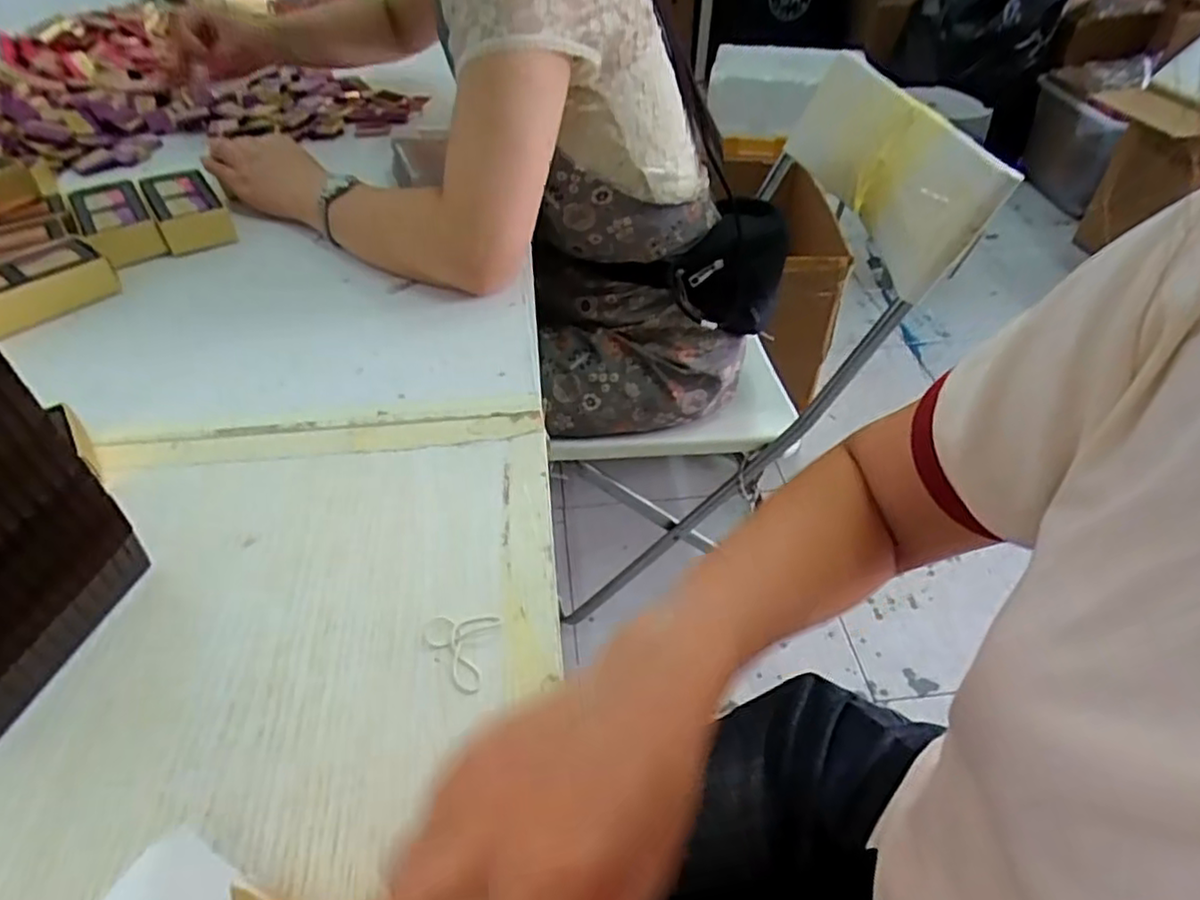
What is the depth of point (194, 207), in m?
0.618
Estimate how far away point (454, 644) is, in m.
0.319
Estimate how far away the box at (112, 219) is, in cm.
61.4
